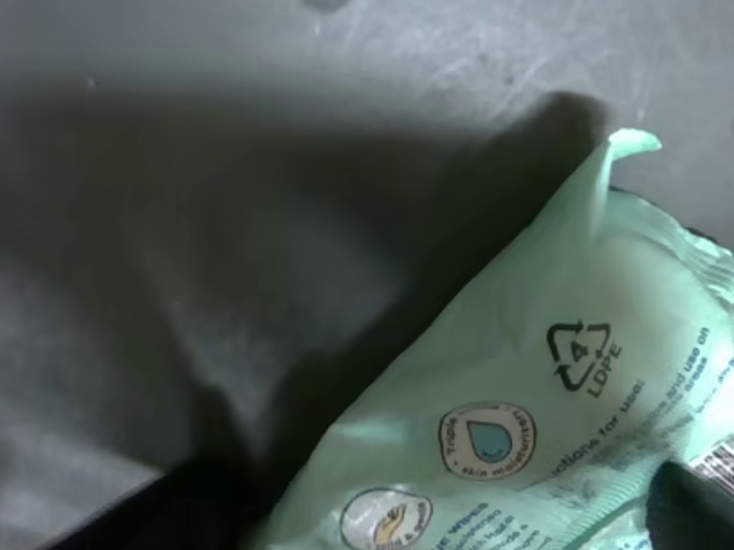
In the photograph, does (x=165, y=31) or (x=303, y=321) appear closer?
(x=165, y=31)

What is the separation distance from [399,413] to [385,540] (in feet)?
0.05

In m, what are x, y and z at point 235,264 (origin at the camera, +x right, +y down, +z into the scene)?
(-0.017, -0.001, 0.080)

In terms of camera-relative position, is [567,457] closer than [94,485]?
Yes

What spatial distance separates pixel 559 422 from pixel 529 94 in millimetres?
42

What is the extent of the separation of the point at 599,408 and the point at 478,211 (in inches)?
1.20

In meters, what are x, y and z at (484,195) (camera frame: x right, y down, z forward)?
(0.016, -0.011, 0.079)

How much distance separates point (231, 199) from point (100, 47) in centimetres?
2.1

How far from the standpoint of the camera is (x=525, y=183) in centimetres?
7.9

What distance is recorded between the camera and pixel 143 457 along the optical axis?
3.65 inches

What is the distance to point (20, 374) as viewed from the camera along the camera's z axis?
8.3cm

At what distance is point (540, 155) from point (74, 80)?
0.183 feet

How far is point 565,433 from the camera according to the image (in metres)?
0.07

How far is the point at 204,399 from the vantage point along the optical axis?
8.9 cm

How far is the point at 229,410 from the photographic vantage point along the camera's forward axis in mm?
91

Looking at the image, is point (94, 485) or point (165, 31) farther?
point (94, 485)

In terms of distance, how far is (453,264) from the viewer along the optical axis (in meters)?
0.08

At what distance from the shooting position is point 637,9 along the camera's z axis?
6.9 centimetres

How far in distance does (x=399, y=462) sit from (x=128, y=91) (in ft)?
0.18

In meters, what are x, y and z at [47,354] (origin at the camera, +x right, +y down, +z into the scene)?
(-0.042, 0.011, 0.082)

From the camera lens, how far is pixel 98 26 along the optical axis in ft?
0.21
